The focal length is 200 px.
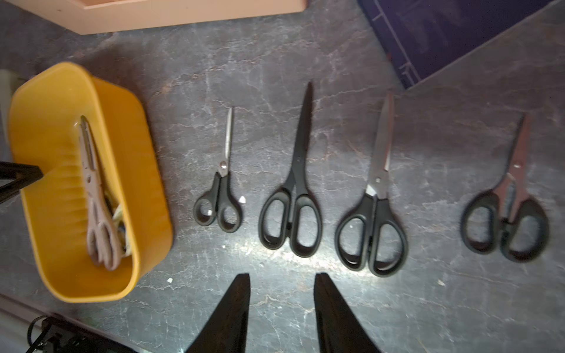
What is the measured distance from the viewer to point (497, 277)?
18.0 cm

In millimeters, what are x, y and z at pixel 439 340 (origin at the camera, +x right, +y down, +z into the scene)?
(159, 154, 196)

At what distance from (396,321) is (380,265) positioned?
0.057 m

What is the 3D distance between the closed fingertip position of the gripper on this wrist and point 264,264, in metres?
0.154

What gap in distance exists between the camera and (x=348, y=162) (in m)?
0.207

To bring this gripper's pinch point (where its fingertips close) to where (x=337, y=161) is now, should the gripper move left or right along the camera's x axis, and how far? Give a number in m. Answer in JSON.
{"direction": "right", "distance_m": 0.061}

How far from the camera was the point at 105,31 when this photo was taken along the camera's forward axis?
0.268 metres

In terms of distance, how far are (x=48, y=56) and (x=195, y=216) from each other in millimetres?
347

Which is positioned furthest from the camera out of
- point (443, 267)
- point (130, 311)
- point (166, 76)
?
point (130, 311)

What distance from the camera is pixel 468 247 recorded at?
17.9 cm

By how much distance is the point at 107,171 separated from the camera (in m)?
0.284

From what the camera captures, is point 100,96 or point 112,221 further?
point 112,221

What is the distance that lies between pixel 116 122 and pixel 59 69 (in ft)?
0.254

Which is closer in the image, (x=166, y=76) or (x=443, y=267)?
(x=443, y=267)

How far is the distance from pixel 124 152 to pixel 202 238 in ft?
0.424

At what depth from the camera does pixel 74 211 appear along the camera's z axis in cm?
28.2

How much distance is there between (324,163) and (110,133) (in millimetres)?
221

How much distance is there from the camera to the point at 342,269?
216 millimetres

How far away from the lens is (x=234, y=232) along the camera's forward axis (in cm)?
24.8

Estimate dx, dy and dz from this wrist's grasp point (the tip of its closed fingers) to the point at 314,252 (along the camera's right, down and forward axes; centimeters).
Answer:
(3.8, 2.9, 12.1)

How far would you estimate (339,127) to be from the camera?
0.677ft

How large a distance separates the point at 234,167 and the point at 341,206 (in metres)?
0.130

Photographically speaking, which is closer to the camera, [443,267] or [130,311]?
[443,267]

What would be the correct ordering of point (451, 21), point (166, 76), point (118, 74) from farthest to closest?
point (118, 74) > point (166, 76) > point (451, 21)

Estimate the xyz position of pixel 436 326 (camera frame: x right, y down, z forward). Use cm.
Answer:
(15.7, 14.1, 19.6)

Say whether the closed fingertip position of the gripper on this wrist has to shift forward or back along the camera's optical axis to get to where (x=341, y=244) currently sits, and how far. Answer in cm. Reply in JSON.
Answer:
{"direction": "forward", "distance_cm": 12.0}

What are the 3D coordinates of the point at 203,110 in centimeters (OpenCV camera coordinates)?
(-9.4, -7.4, 24.6)
